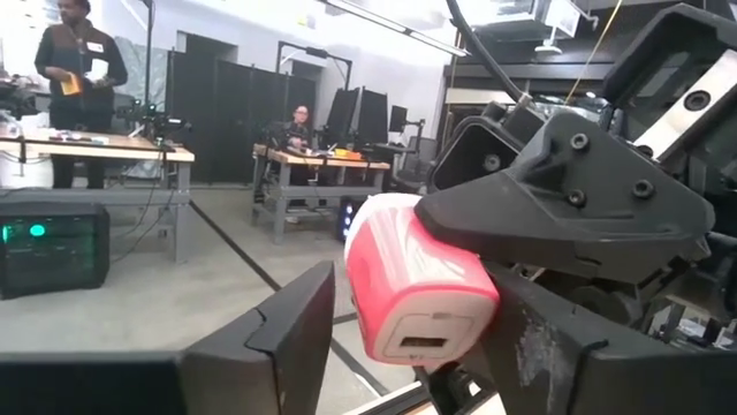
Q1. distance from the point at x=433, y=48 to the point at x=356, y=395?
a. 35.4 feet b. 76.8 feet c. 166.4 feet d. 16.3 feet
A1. d. 16.3 feet

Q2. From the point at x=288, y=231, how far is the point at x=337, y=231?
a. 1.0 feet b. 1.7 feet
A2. b. 1.7 feet

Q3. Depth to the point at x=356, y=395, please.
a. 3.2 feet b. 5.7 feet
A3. b. 5.7 feet

